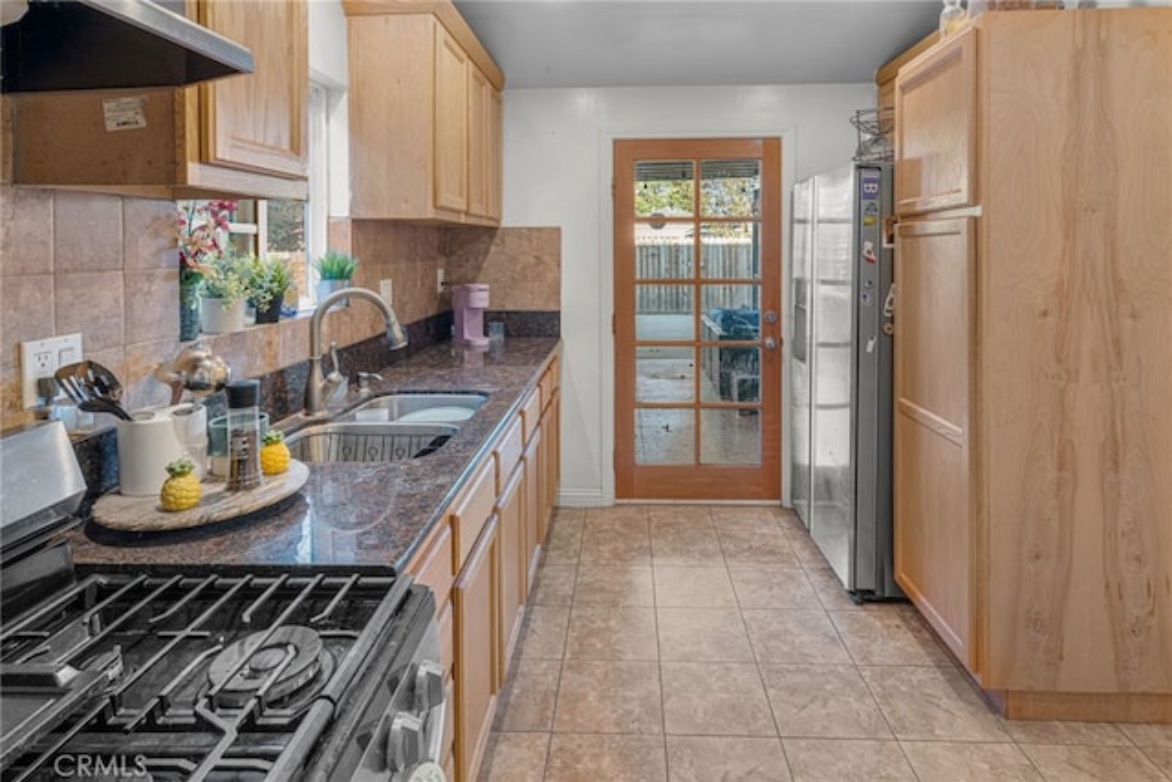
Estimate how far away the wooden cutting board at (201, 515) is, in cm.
139.6
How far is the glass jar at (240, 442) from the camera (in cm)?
150.2
